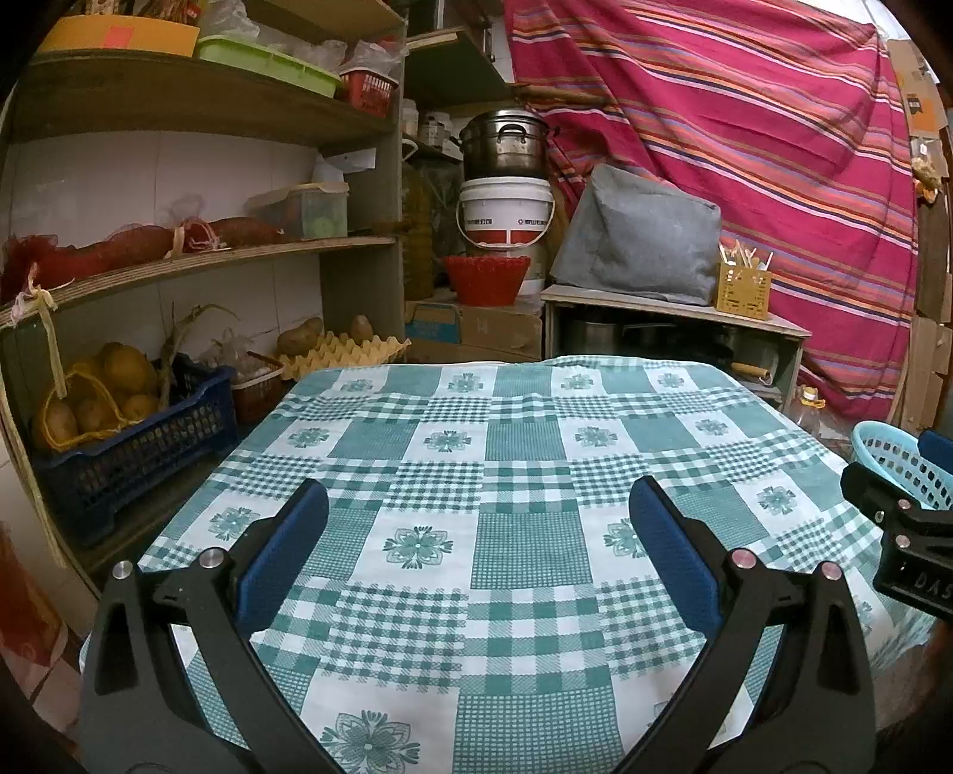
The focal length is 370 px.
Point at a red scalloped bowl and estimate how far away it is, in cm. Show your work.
Location: (484, 280)
Endpoints: (450, 281), (522, 281)
Size in the image = 522 - 450 = 72 px
Actual size ~ 18.3 cm
Distance = focal length * actual size / size in the image = 370 * 18.3 / 72 = 94.0 cm
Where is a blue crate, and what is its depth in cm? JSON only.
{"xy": [196, 399], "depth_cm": 38.4}
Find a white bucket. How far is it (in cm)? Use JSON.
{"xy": [507, 213], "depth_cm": 100.4}
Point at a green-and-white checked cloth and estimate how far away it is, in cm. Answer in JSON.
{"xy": [477, 614], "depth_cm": 18.5}
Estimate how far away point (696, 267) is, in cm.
81.1
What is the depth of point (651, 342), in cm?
108.2
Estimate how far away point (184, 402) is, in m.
0.372
